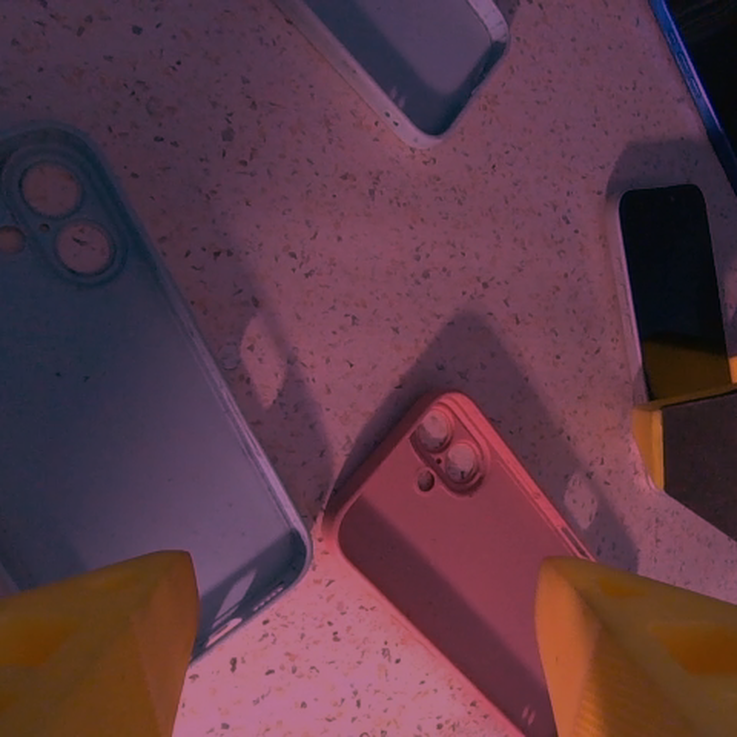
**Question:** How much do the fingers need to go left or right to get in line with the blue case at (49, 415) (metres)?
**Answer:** Left by 0.085 m

